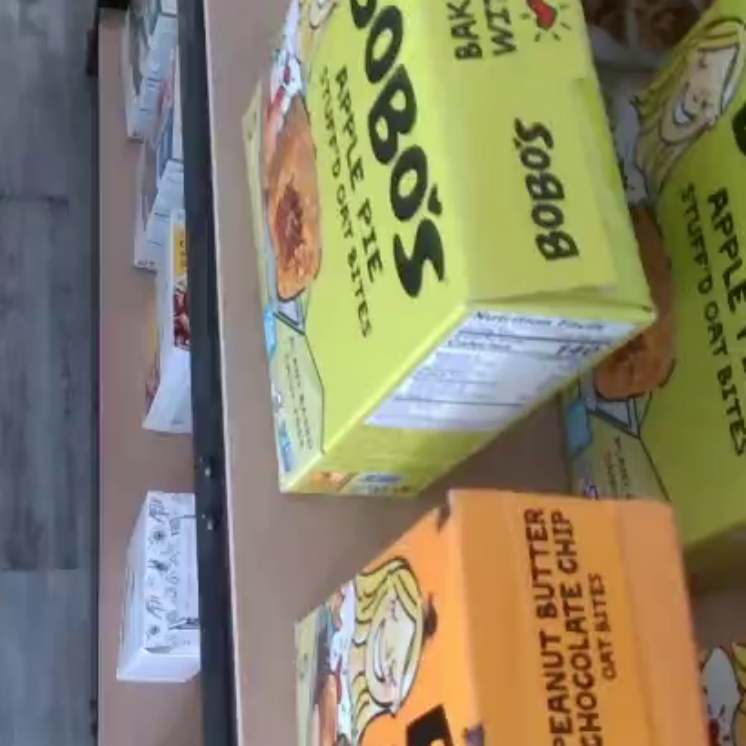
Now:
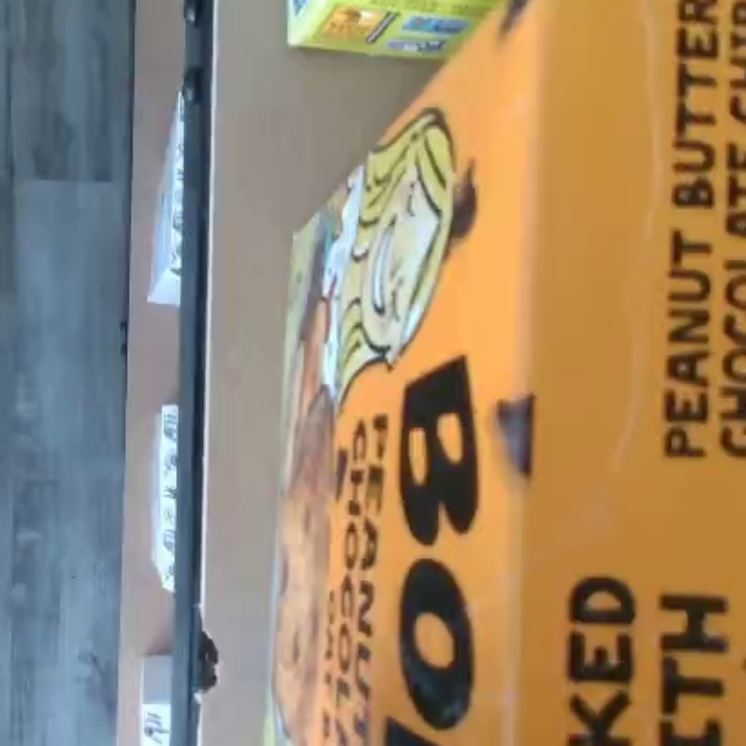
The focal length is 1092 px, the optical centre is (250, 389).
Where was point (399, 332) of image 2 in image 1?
[397, 692]
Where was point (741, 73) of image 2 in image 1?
[561, 547]
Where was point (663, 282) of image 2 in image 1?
[539, 658]
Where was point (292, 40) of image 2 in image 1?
[283, 488]
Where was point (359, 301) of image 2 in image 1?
[363, 673]
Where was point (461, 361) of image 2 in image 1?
[440, 707]
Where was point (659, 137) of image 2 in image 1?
[525, 582]
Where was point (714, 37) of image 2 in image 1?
[544, 530]
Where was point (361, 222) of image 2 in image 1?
[357, 621]
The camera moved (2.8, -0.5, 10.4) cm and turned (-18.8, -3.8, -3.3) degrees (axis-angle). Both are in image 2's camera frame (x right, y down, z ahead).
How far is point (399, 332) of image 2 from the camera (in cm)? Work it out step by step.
In image 1: (397, 692)
Lens distortion: small
Without the rotation = (397, 692) rotated by (18.8, 3.8, 3.3) degrees = (458, 337)
Disparity in x = 458 - 399 = 59 px
Pixels from centre = 458 - 250 = 208 px
Depth = (focal length · move right - pixels from centre · move ahead) / disparity = (1092 · 2.8 - 208 · 10.4) / 59 = (3057.6 - 2163.2) / 59 = 894.4 / 59 = 15.2 cm
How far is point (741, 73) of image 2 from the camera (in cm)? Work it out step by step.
In image 1: (561, 547)
Lens distortion: small
Without the rotation = (561, 547) rotated by (18.8, 3.8, 3.3) degrees = (643, 205)
Disparity in y = 205 - 73 = 132 px
Pixels from centre = 205 - 389 = -184 px
Depth = (focal length · move down - pixels from centre · move ahead) / disparity = (1092 · (-0.5) - (-184) · 10.4) / 132 = (-546 - (-1913.6)) / 132 = 1367.6 / 132 = 10.4 cm
